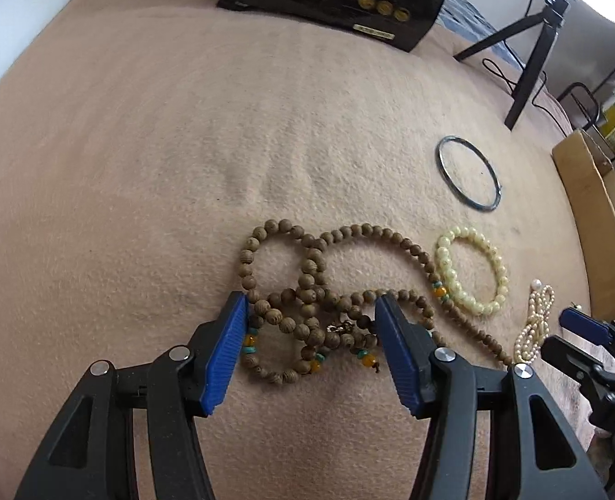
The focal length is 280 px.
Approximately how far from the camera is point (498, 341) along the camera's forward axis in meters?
0.147

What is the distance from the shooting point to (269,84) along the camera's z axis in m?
0.172

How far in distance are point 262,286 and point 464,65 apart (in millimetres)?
392

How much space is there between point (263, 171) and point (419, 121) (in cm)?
13.9

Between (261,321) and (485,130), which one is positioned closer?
(261,321)

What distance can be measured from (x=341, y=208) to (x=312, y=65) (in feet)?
0.430

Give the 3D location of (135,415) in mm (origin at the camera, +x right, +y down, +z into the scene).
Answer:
(-76, 75, 93)

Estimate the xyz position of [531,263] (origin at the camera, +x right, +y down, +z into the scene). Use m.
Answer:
(0.183, 0.015, 0.178)

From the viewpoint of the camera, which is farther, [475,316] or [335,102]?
[335,102]

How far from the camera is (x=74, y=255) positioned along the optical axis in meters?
0.106

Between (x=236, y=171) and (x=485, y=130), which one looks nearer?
(x=236, y=171)

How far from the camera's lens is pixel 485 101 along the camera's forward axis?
258 millimetres

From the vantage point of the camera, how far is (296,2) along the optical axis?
0.202 metres

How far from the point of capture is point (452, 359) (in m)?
0.073

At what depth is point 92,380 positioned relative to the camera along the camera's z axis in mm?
58

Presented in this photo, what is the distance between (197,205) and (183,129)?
5.3 cm

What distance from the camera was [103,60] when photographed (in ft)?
0.479
